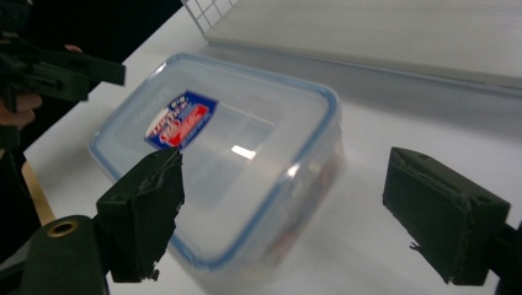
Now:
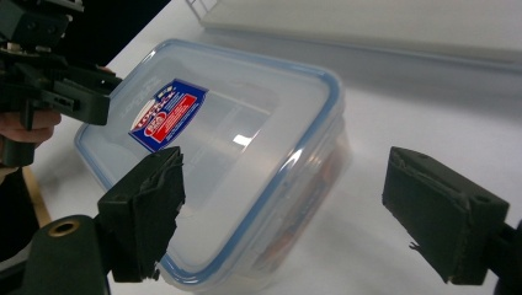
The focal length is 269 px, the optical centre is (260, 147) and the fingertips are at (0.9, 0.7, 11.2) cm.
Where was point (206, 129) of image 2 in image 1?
[217, 137]
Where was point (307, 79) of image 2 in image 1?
[308, 94]
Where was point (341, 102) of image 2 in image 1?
[339, 115]
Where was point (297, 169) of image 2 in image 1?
[300, 172]
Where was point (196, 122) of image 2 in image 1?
[208, 130]
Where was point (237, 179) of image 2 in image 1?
[246, 183]
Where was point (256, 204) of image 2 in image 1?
[264, 203]
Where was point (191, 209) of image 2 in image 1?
[205, 207]
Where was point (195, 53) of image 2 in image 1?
[204, 67]
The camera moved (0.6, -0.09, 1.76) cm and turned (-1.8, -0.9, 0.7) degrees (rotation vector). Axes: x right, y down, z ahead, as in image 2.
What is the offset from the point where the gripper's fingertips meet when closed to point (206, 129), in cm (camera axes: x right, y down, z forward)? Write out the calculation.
Match in image 1: (217, 137)
Lens distortion: small
Corrected for the turn = (217, 137) rotated by (1.8, 0.9, -0.7) degrees = (221, 129)
Shift in x = 221 - 206 = 15 px
Pixels from centre = 221 - 260 = -39 px
Depth = (focal length * move right - pixels from centre * move ahead) / shift = (269 * 0.6 - (-39) * 1.76) / 15 = (161.4 - (-68.64)) / 15 = 230.04 / 15 = 15.3 cm
Right of the camera = (x - centre x) * depth / focal length = (206 - 260) * 15.3 / 269 = -3.1 cm
Down from the camera = (y - centre y) * depth / focal length = (129 - 147) * 15.3 / 269 = -1.0 cm
Offset = (right, down, depth) - fingertips = (-3.1, -1.0, 15.3) - (0.9, 0.7, 11.2) = (-4.0, -1.7, 4.1) cm
Between the fingers? no
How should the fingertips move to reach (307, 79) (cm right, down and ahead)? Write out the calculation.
Match in image 1: (308, 94)
Lens distortion: small
Corrected for the turn = (308, 94) rotated by (1.8, 0.9, -0.7) degrees = (312, 84)
Shift in x = 312 - 307 = 5 px, too small to triangulate
Estimated depth ~ 13.7 cm
Right of the camera = (x - centre x) * depth / focal length = (307 - 260) * 13.7 / 269 = 2.4 cm
Down from the camera = (y - centre y) * depth / focal length = (79 - 147) * 13.7 / 269 = -3.5 cm
Offset = (right, down, depth) - fingertips = (2.4, -3.5, 13.7) - (0.9, 0.7, 11.2) = (1.5, -4.2, 2.5) cm
Between the fingers? no
